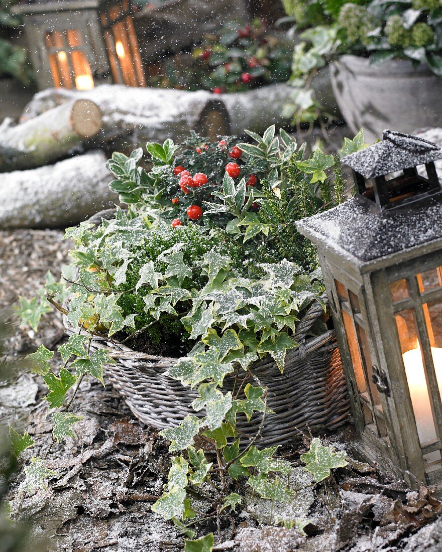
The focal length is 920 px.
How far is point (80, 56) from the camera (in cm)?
197.6
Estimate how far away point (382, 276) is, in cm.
89.1
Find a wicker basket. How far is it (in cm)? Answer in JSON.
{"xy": [286, 391], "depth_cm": 106.2}
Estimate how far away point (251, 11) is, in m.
2.402
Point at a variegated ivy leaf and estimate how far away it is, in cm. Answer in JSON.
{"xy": [265, 461], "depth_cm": 100.3}
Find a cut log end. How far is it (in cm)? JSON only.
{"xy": [86, 119], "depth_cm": 193.4}
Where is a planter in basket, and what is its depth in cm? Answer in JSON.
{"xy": [206, 309], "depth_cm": 104.5}
